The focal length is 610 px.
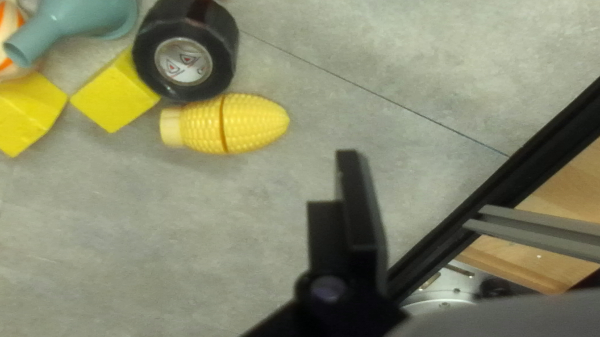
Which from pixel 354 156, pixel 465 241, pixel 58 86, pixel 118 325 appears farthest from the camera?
pixel 118 325

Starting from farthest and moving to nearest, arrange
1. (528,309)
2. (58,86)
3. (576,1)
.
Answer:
(58,86) > (576,1) > (528,309)

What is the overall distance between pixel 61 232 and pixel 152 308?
0.389 ft

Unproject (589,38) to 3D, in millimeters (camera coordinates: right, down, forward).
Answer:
(167, -75, 347)

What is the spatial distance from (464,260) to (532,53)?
189 mm

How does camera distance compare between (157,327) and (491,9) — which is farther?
(157,327)

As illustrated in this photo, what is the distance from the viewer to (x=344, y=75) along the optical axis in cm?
37.4

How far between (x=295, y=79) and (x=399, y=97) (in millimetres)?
67

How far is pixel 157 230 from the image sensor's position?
0.483 m

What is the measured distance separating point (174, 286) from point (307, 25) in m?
0.286

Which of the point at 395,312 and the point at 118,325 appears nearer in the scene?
the point at 395,312

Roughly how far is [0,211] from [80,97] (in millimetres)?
175

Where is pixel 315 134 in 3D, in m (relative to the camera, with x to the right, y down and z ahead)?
(0.011, -0.023, 0.408)

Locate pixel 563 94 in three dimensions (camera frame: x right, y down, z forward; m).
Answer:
(0.164, -0.046, 0.375)

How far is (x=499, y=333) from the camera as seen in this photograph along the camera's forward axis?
0.252ft

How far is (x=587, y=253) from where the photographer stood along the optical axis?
319 mm

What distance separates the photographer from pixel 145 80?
1.135 feet

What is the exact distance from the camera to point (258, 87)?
1.255 feet

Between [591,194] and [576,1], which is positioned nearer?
[576,1]

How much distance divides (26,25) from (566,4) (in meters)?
0.288

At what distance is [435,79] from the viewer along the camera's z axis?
37.3 cm

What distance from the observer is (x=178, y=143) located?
14.95 inches

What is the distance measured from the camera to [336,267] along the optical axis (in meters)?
0.113
